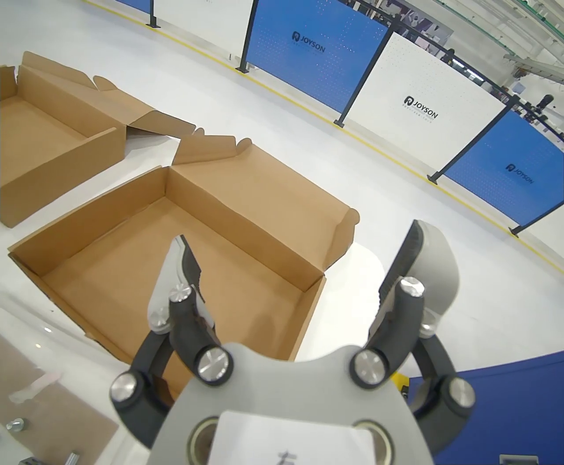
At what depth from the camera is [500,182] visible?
8.371ft

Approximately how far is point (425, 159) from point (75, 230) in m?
3.358

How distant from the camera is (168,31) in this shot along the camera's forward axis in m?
2.685

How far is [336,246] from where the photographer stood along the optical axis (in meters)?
0.381

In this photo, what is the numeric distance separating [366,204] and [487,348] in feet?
4.498

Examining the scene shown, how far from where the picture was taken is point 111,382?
209 millimetres

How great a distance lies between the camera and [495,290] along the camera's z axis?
188.3 cm

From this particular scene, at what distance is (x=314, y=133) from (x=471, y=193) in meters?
2.261

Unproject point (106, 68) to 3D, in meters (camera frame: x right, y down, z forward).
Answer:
(-1.715, -1.424, 1.737)

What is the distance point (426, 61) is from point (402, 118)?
0.601 metres

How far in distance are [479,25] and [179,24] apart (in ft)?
12.579

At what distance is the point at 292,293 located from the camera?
0.363 m

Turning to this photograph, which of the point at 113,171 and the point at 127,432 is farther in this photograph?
the point at 113,171

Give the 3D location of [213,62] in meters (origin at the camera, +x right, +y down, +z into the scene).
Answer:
(-1.007, -2.064, 2.601)

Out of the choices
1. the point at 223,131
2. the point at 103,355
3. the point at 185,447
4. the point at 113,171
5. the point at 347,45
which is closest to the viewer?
the point at 185,447

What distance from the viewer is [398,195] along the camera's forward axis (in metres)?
2.295

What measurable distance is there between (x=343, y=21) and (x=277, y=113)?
3.735 feet

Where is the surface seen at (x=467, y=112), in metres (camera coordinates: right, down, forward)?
(1.905, -1.208, 2.242)

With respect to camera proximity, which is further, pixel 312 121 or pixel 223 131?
pixel 312 121

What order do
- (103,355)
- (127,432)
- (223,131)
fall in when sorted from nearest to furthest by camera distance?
(127,432)
(103,355)
(223,131)

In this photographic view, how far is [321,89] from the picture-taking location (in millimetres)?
2664

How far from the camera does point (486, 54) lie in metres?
2.450

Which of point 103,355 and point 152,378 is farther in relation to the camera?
point 103,355
